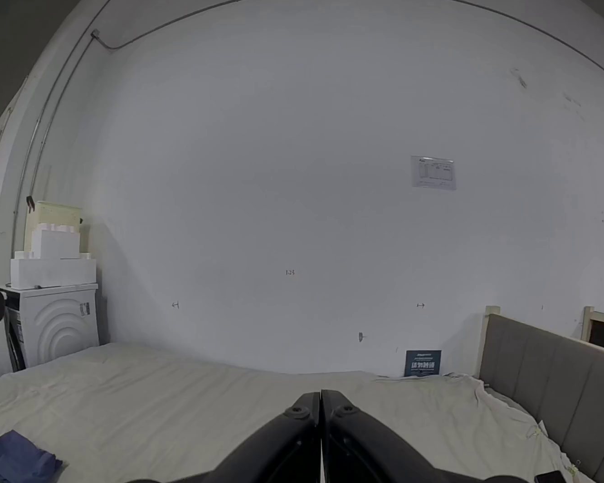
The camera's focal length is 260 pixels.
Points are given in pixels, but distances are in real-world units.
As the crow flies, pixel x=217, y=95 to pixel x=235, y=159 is 0.5 m.
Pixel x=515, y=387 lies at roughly 0.6 m from the camera.
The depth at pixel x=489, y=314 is 0.9 m.
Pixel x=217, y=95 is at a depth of 1.4 m.
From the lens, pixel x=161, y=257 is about 1.3 m away.
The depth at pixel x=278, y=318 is 1.2 m.
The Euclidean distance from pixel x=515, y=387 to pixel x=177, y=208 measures 1.8 m.
